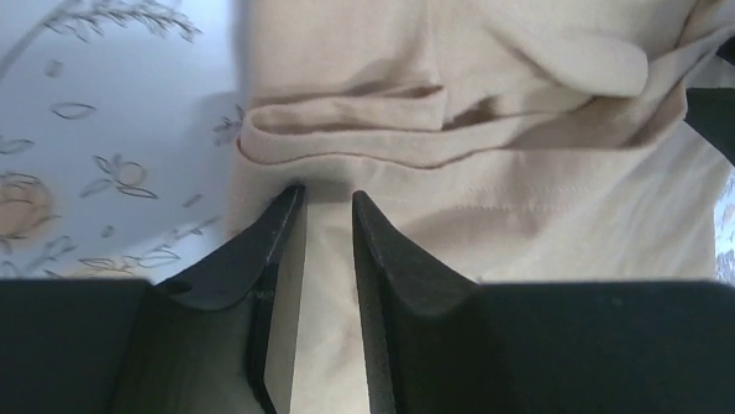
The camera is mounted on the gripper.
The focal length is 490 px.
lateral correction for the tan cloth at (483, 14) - Right
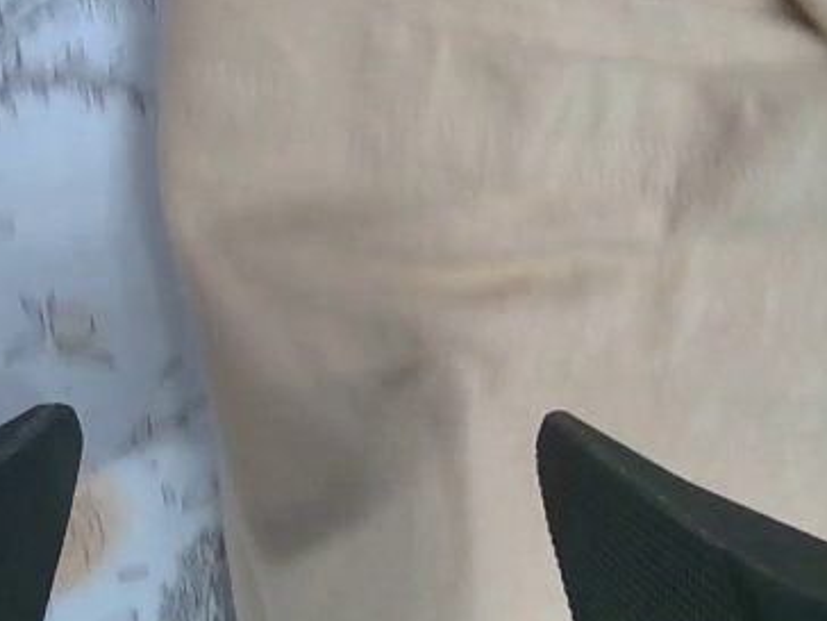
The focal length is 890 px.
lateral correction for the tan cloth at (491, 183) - Right
